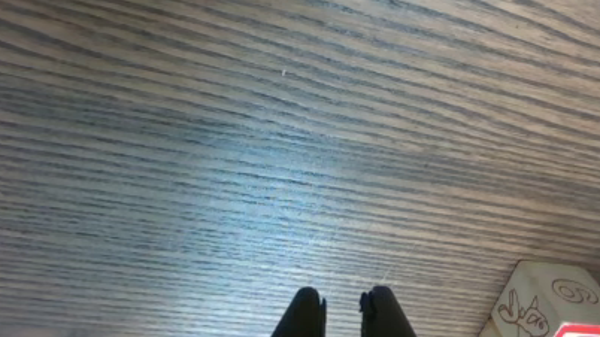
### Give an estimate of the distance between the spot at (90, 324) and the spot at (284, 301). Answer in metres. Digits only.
0.068

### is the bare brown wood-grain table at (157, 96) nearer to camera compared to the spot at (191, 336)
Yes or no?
yes

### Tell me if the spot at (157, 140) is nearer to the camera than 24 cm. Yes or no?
yes

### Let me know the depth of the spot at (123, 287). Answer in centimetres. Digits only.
17.1

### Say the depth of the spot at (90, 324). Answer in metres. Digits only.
0.179

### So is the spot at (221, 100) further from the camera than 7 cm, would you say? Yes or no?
yes

